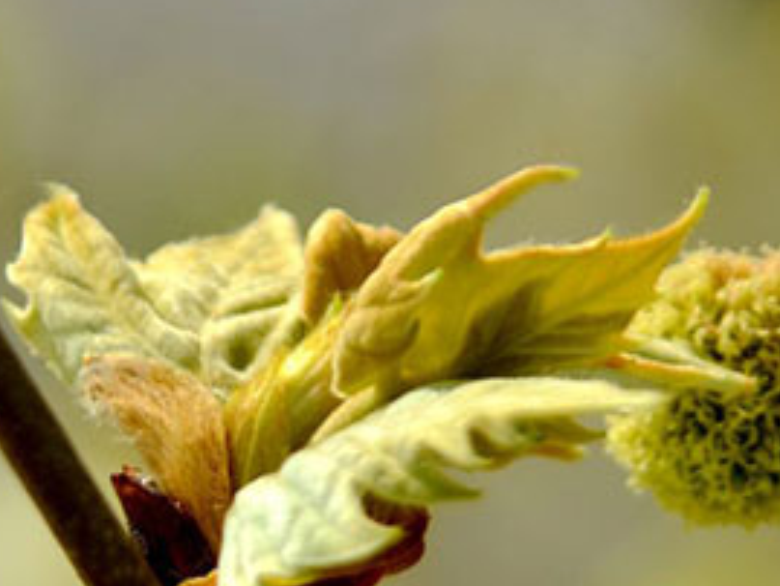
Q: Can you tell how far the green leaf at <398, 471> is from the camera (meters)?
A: 0.100 m
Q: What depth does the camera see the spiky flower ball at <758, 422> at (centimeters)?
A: 11.5 cm
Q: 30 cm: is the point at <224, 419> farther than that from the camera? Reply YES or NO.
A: NO
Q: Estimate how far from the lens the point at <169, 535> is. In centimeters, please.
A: 11.4 cm
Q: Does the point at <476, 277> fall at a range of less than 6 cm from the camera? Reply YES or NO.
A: NO
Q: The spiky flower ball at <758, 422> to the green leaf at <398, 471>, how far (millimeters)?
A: 21 mm
